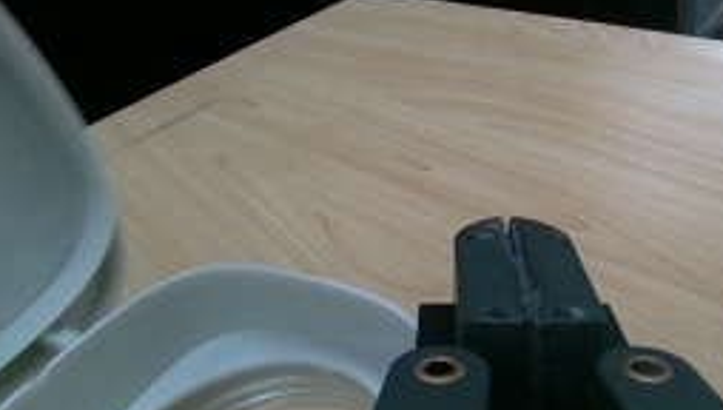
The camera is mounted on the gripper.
Question: What is the depth value of the spot at 266,140 in inches? Digits only.
Answer: 16.3

Question: What is the depth value of the spot at 229,254 in inches? Digits only.
Answer: 12.6

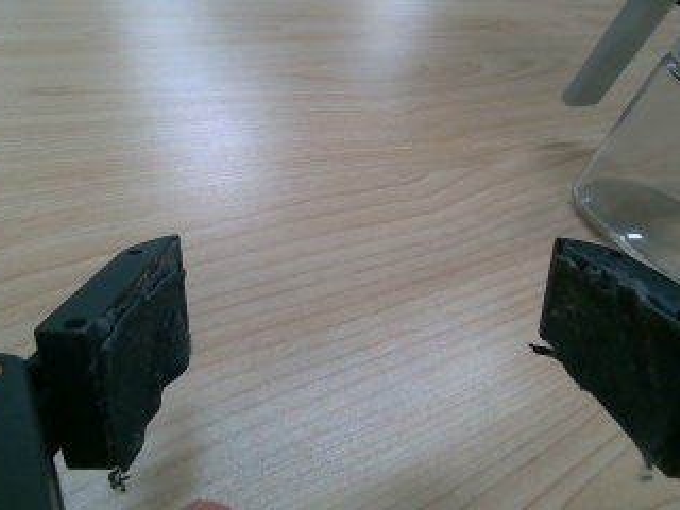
Question: What is the depth value of the spot at 406,372 in inches? Digits only.
Answer: 5.4

Question: What is the depth value of the spot at 379,92 in inches? Digits only.
Answer: 9.9

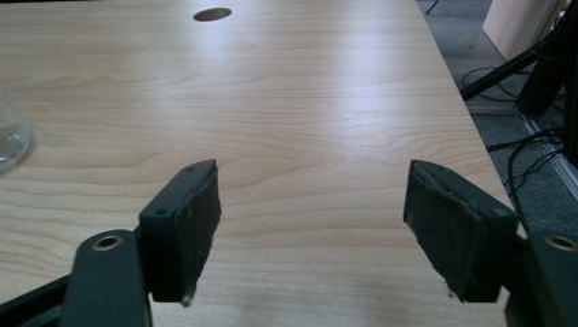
Question: What is the depth value of the spot at 269,86 in inches? Digits only.
Answer: 9.4

Question: What is the depth value of the spot at 363,79 in inches? Digits only.
Answer: 9.2

